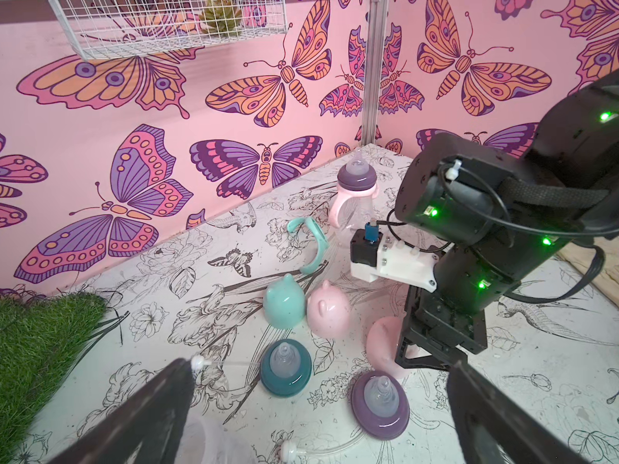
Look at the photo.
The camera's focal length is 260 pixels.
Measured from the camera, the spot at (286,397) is 12.6 in away.
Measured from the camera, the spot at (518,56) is 20.0 in away.
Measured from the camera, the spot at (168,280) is 19.1 in away.
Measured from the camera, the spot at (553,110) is 7.4 in away.
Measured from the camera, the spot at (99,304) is 16.1 in away.
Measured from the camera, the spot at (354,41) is 27.4 in away.
